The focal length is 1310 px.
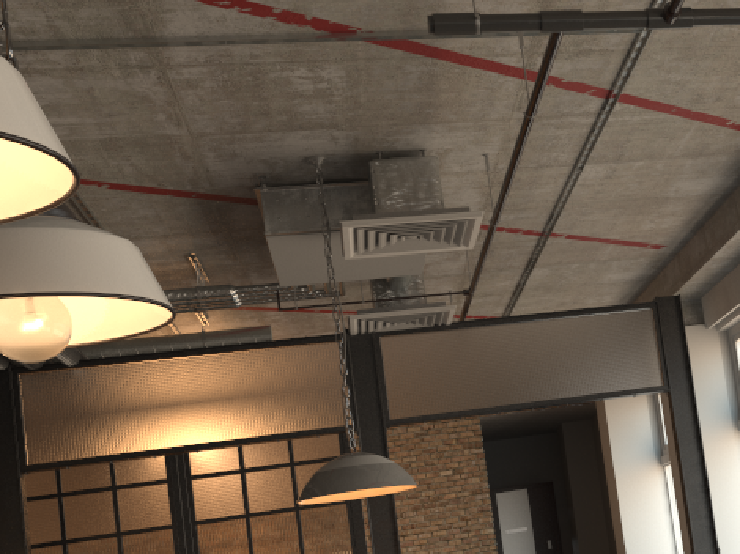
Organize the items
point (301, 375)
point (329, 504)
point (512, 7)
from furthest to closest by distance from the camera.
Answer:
point (329, 504), point (301, 375), point (512, 7)

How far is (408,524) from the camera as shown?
13.1m

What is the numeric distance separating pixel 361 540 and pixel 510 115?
168 inches

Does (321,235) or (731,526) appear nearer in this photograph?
(321,235)

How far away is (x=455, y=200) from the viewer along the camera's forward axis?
729 centimetres

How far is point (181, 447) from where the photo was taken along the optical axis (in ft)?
27.8

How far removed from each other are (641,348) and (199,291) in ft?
8.89

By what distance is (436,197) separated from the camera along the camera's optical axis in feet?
20.7

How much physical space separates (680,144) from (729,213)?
1289mm

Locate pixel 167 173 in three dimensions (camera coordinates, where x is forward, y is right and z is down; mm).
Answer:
(6517, -835, -449)

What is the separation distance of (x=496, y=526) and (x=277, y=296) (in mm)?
8265

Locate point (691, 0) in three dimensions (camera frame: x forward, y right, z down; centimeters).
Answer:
(487, 116, -105)

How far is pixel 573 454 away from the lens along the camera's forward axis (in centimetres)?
1483

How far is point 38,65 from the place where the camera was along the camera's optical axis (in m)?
5.24

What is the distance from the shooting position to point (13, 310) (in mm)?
2012

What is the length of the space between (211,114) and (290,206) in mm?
1043

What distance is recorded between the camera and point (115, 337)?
2.21 meters

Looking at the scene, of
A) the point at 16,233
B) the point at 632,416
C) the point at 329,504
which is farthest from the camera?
the point at 632,416

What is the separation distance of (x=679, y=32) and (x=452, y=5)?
37.0 inches

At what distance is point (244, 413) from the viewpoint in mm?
8565

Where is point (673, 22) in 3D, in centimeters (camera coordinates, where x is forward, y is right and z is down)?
(416, 93, -82)

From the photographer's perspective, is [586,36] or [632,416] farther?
[632,416]
